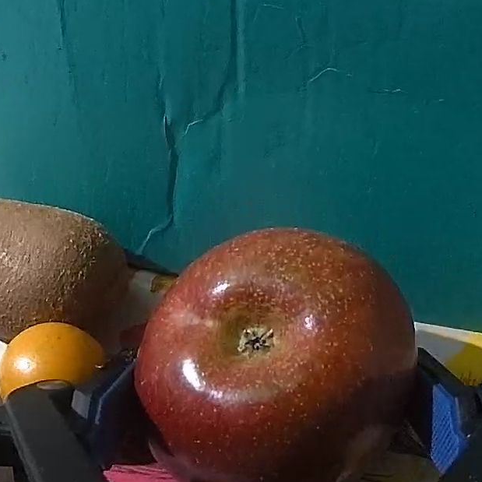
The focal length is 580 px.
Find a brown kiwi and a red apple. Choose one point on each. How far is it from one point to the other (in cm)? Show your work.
Brown kiwi: at (23, 265), depth ≈ 15.3 cm
Red apple: at (278, 364), depth ≈ 10.0 cm
Gap across the image ≈ 7.2 cm
Depth gap = 15.3 - 10.0 = 5.3 cm
Straight-line distance = sqrt(gap across the image^2 + depth gap^2) = sqrt(7.2^2 + 5.3^2) = 8.9 cm
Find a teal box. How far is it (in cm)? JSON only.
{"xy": [343, 123], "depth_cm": 14.0}
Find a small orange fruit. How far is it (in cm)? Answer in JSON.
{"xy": [51, 357], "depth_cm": 12.7}
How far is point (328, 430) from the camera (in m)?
0.10
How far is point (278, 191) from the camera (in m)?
0.16
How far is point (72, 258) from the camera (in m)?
0.16
